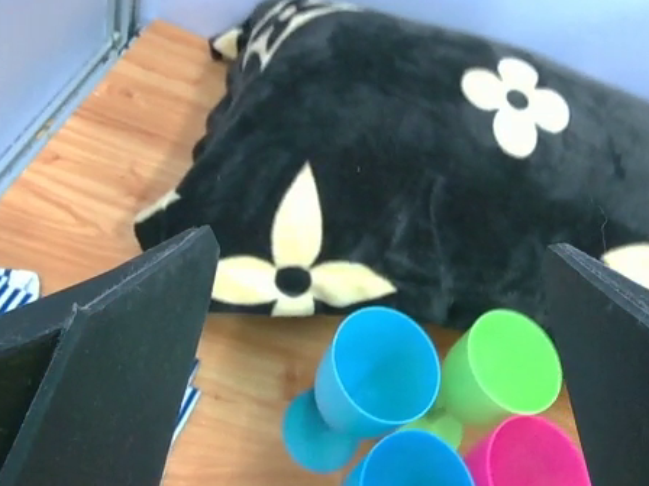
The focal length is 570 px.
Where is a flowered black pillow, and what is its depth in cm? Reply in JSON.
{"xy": [393, 161], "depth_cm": 46.9}
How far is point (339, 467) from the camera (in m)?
0.501
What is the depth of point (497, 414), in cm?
42.2
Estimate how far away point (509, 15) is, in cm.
68.8
